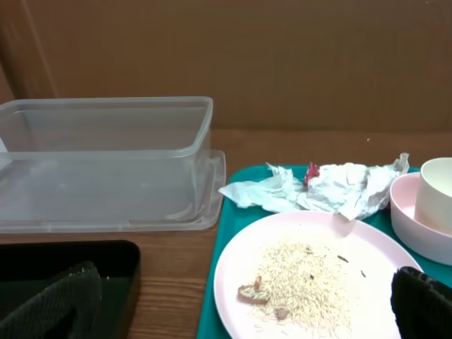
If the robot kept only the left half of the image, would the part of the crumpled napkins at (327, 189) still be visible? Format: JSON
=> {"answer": "no"}
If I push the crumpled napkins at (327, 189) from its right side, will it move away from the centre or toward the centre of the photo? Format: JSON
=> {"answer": "toward the centre"}
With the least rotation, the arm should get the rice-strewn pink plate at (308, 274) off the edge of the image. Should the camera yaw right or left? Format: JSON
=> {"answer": "left"}
